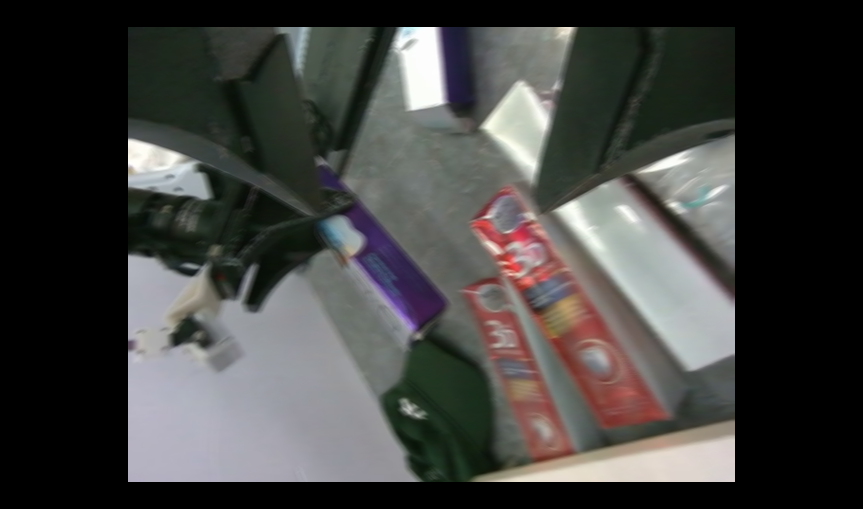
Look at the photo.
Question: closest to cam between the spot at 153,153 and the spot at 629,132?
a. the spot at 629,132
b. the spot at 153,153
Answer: a

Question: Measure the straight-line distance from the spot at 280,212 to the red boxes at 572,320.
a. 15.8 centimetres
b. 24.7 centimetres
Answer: b

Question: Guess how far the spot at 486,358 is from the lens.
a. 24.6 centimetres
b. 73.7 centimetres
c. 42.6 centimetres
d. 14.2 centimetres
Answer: c

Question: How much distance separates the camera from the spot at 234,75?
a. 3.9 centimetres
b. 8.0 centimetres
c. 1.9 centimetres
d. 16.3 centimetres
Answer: b

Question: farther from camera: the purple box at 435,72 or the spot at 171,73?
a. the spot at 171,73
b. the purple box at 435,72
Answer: b

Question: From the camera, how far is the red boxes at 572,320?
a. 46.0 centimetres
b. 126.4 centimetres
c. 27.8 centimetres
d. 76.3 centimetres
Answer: c

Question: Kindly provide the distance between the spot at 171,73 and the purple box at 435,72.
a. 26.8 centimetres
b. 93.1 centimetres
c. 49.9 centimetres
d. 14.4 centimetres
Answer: a

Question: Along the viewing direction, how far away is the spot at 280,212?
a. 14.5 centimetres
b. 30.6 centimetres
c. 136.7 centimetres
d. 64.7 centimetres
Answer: b

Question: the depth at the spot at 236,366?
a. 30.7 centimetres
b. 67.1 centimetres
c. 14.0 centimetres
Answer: b

